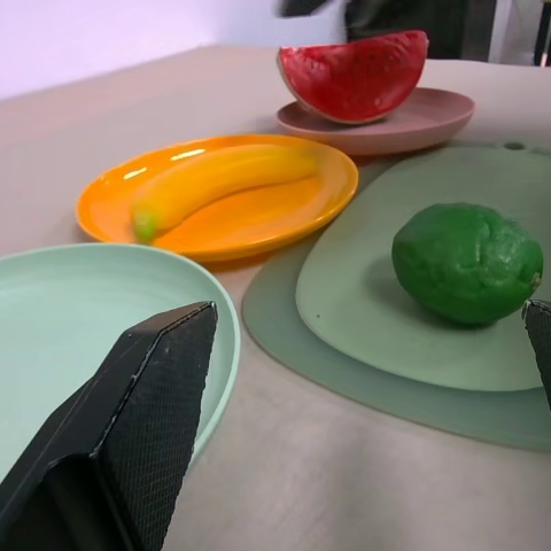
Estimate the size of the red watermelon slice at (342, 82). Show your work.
Real span ≈ 13.2 cm
Opposite edges: (291, 90), (421, 72)
Apparent span = √((421 − 291)² + (90 − 72)²) = 131 px
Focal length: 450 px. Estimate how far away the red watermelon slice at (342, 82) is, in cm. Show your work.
Depth = focal length × real span / apparent span = 450 × 13.2 / 131 = 45.3 cm
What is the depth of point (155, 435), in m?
0.070
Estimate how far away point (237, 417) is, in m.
0.180
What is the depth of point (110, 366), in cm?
6.8
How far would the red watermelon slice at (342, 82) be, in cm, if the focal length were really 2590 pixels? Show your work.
Depth = focal length × real span / apparent span = 2590 × 13.2 / 131 = 261.0 cm
